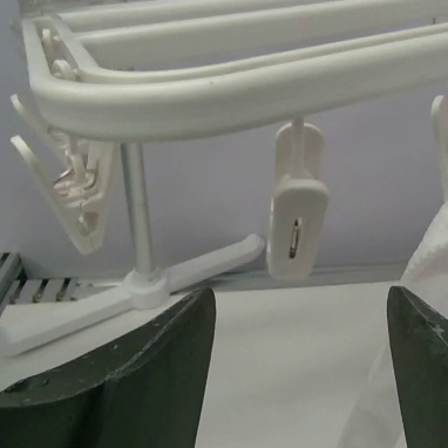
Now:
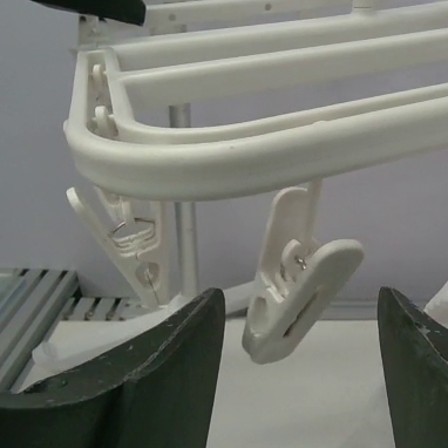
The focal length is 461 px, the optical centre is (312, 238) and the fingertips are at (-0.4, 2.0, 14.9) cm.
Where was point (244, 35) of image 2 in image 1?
[198, 5]
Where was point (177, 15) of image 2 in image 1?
out of view
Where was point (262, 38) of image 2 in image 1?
[216, 7]
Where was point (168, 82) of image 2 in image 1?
[128, 40]
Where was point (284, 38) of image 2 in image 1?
[240, 3]
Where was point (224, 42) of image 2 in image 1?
[179, 12]
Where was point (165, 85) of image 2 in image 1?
[125, 43]
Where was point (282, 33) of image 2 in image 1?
out of view
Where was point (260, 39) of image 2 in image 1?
[215, 8]
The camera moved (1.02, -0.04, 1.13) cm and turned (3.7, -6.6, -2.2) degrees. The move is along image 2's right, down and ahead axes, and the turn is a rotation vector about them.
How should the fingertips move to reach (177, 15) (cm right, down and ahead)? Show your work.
Match in image 1: out of view, so can't triangulate
Estimated depth ≈ 27.1 cm
Right of the camera = (x - centre x) * depth / focal length = (177 - 312) * 27.1 / 461 = -7.9 cm
Down from the camera = (y - centre y) * depth / focal length = (15 - 238) * 27.1 / 461 = -13.1 cm
Offset = (right, down, depth) - fingertips = (-7.9, -13.1, 27.1) - (-0.4, 2.0, 14.9) = (-7.5, -15.1, 12.2) cm
Between the fingers? no
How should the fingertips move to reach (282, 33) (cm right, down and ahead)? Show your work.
Match in image 1: out of view, so can't triangulate
Estimated depth ≈ 22.6 cm
Right of the camera = (x - centre x) * depth / focal length = (282 - 312) * 22.6 / 461 = -1.5 cm
Down from the camera = (y - centre y) * depth / focal length = (33 - 238) * 22.6 / 461 = -10.0 cm
Offset = (right, down, depth) - fingertips = (-1.5, -10.0, 22.6) - (-0.4, 2.0, 14.9) = (-1.1, -12.0, 7.7) cm
Between the fingers? no
